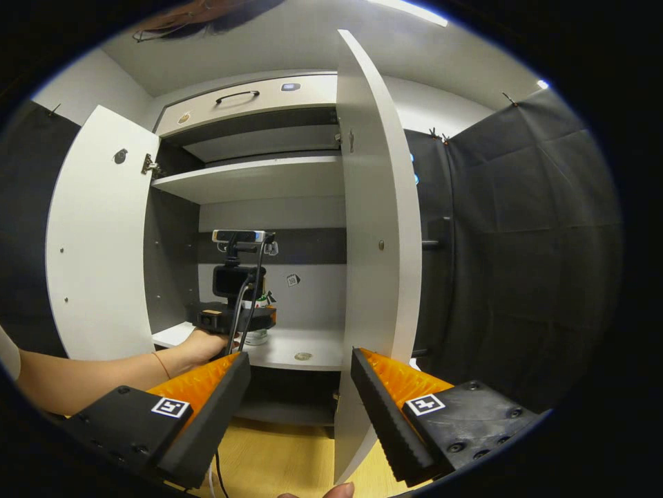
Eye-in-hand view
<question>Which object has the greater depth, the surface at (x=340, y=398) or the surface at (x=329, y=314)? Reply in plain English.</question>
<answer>The surface at (x=329, y=314) is farther.</answer>
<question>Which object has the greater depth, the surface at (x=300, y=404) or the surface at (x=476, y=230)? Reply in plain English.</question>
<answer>The surface at (x=476, y=230) is farther.</answer>
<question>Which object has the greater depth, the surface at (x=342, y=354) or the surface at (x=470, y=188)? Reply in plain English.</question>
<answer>The surface at (x=470, y=188) is farther.</answer>
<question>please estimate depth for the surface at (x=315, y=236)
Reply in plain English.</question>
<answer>Depth: 0.647 metres.</answer>
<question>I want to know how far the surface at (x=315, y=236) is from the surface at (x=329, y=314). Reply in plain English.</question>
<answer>Around 0.267 metres.</answer>
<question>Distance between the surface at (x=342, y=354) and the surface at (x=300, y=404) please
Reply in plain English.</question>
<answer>It's about 0.211 metres.</answer>
